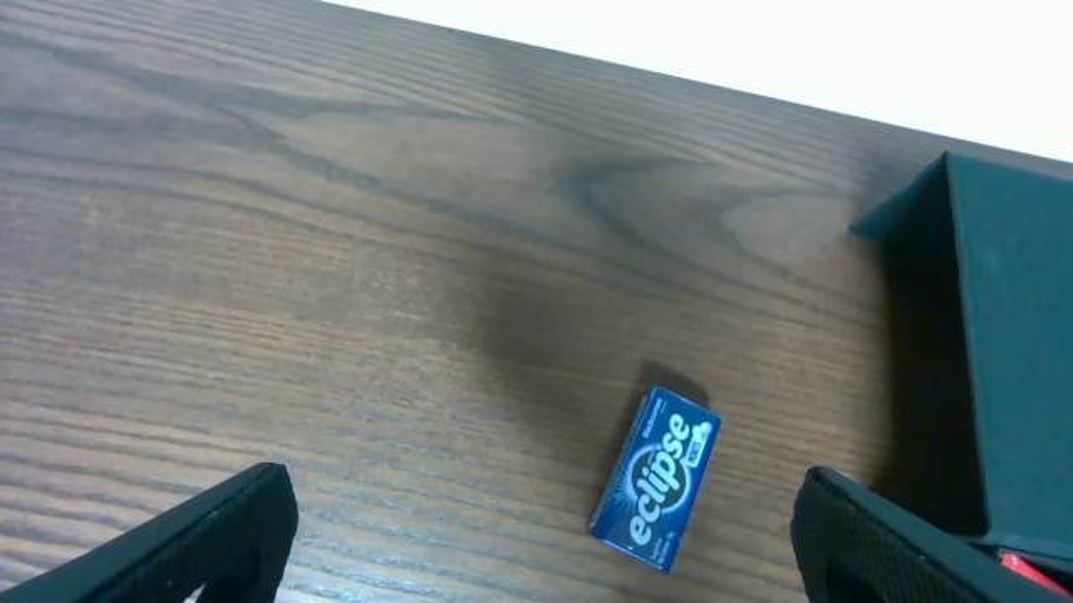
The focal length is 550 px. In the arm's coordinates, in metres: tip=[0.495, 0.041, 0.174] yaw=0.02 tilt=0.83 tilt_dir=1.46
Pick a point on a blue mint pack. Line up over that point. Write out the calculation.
Blue mint pack: at (649, 493)
Spot straight below the gripper: (486, 503)
Error right in the picture ≈ 0.074 m
Error up in the picture ≈ 0.006 m
Picture right, in the arm's axes = (cos(yaw), sin(yaw)) = (cos(0.02), sin(0.02)) = (1.000, 0.020)
Picture up, in the arm's axes = (-sin(yaw), cos(yaw)) = (-0.020, 1.000)
Move = error right × picture right + error up × picture up = 0.074 × (1.000, 0.020) + 0.006 × (-0.020, 1.000) = (0.074, 0.007) m
Target = tip + move = (0.495, 0.041) + (0.074, 0.007) = (0.569, 0.048) m
Length of the move = √(0.074² + 0.007²) = 0.074 m
Lined up before moving (within 0.02 m)? 0.074 ≥ 0.02, so no
